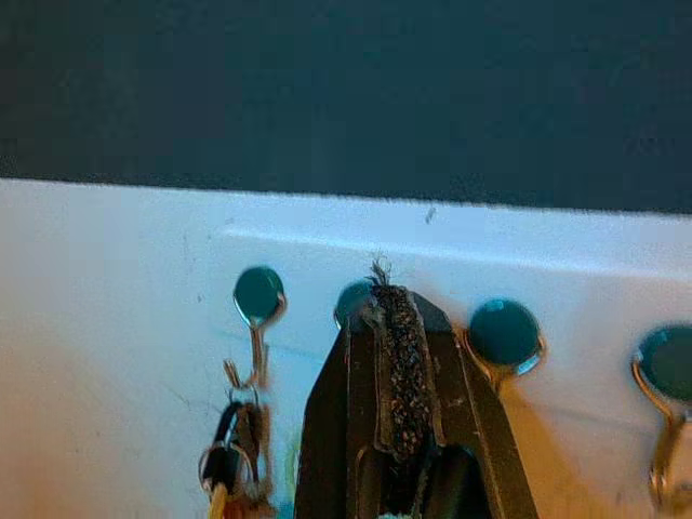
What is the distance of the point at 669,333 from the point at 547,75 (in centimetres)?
7.4

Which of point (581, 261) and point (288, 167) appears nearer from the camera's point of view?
point (581, 261)

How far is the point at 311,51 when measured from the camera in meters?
0.155

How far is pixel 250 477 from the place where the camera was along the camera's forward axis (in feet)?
0.525

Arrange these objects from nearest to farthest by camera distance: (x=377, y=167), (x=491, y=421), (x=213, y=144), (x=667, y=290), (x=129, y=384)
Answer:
(x=491, y=421) < (x=667, y=290) < (x=377, y=167) < (x=213, y=144) < (x=129, y=384)

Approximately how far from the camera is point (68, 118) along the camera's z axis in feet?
0.720

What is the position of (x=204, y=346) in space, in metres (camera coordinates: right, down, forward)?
(-0.059, 0.038, 0.181)

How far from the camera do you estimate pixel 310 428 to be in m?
0.072

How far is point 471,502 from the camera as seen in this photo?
0.066 metres

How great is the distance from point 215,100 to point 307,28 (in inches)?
1.86

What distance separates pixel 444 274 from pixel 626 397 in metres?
0.056

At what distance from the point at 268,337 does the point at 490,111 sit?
0.355ft

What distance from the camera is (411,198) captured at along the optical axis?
13.9 centimetres

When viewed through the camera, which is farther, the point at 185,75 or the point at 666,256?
the point at 185,75

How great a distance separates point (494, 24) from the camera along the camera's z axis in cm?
12.7

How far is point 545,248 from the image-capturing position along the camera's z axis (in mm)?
122

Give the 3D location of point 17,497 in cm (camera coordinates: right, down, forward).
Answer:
(-17.8, 13.3, 23.8)

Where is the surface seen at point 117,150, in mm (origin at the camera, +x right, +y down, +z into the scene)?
(-107, -48, 203)

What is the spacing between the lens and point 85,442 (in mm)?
216

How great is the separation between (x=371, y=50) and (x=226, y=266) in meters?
0.097

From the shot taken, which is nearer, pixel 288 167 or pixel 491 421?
pixel 491 421

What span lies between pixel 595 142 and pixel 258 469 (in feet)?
0.511

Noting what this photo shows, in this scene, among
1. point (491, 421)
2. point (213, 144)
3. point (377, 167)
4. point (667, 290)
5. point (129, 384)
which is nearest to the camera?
point (491, 421)
